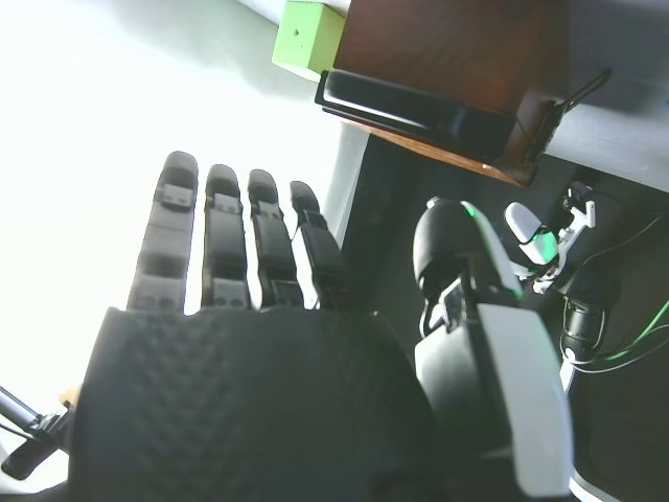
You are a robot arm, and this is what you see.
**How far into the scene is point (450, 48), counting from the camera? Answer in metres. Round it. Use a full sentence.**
Point (450, 48) lies at roughly 0.19 metres from the camera.

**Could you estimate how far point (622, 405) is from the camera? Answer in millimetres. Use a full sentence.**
Looking through the camera, point (622, 405) is about 664 millimetres away.

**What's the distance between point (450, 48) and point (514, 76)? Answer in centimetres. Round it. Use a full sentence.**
In the real scene, point (450, 48) and point (514, 76) are separated by 4 centimetres, point to point.

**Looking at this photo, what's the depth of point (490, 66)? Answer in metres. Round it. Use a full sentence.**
Relative to the camera, point (490, 66) sits at a depth of 0.18 metres.

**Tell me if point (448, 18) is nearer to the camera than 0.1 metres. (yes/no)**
no

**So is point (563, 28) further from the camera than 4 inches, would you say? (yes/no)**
yes

